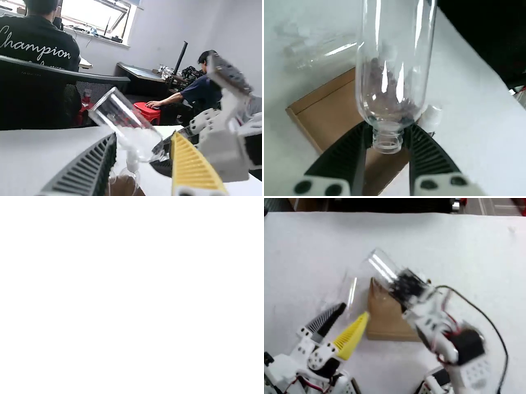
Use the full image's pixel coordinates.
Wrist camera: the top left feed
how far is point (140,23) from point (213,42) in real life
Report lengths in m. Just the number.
1.273

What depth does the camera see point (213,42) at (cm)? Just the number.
296.5

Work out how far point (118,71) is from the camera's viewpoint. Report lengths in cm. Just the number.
265.0

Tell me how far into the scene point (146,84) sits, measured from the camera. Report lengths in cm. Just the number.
238.1

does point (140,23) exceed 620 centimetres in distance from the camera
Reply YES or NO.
NO

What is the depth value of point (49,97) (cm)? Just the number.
57.8

